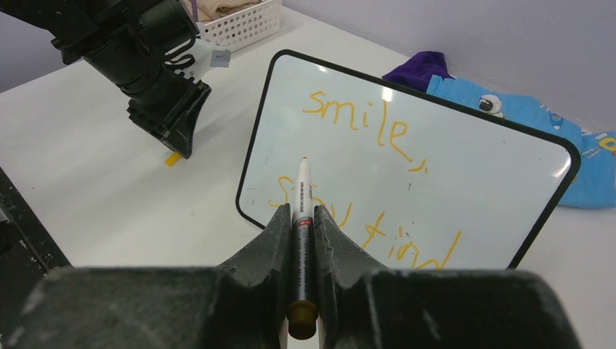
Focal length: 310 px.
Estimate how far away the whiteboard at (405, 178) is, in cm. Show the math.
Actual size ≈ 29.6 cm
Edges: (253, 131), (543, 222)
Size in the image = √((543 − 253)² + (222 − 131)²) = 304 px
Distance from the camera = focal length × actual size / size in the image = 310 × 29.6 / 304 = 30.2 cm
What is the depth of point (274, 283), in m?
0.067
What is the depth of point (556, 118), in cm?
49.5
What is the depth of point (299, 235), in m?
0.122
